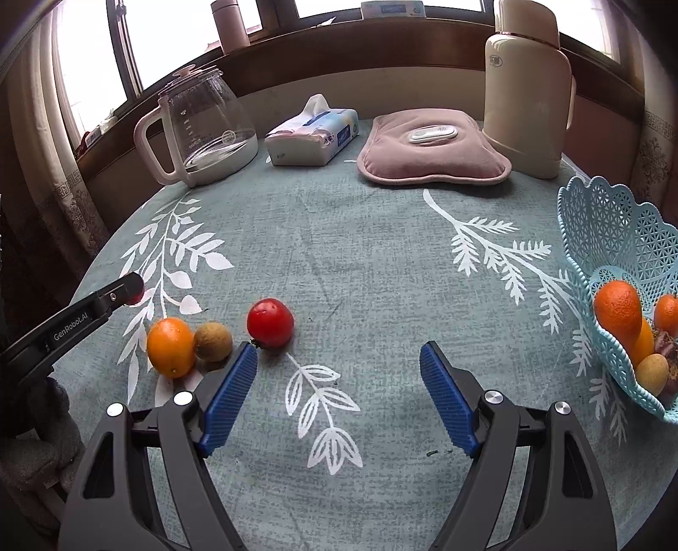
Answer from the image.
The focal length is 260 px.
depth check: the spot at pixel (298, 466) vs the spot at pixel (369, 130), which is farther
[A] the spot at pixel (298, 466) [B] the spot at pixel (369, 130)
B
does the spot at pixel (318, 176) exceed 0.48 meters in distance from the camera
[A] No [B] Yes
A
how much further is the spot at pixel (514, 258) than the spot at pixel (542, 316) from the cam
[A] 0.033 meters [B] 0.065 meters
A
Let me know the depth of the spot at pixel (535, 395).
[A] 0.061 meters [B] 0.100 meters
B
